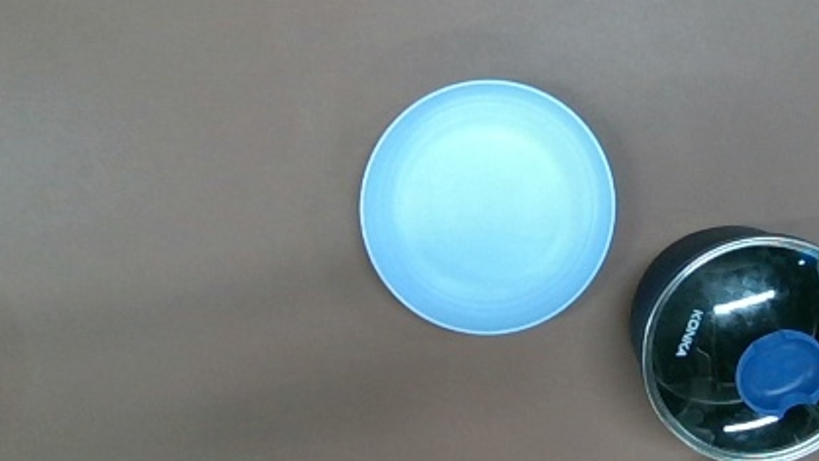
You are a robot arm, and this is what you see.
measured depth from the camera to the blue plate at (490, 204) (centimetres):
61.3
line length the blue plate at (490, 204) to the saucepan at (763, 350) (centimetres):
23.9
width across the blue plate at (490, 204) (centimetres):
20.1
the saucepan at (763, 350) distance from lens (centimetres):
49.3
